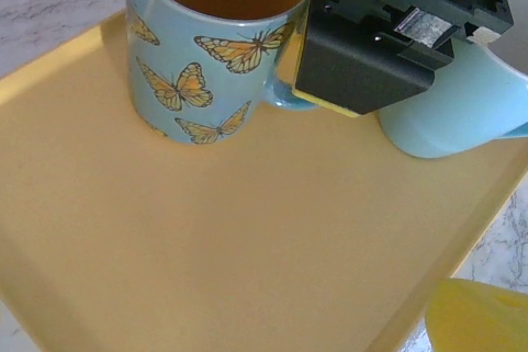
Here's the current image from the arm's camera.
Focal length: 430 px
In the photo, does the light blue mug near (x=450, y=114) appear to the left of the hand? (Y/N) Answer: N
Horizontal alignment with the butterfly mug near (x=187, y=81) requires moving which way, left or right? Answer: Pretty sure it's left.
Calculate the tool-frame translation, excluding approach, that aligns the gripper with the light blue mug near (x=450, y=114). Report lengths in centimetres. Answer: Shift 13.5 cm right and 2.1 cm down.
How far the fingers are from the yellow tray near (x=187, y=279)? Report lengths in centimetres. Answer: Estimated at 14.7 cm.
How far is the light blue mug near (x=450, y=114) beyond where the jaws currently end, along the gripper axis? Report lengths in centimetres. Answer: About 16.1 cm.
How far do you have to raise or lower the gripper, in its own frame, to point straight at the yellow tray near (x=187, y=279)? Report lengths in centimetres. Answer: Shift 9.9 cm down.
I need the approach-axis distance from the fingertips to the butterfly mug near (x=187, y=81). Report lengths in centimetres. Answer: Roughly 13.3 cm ahead of the tips.
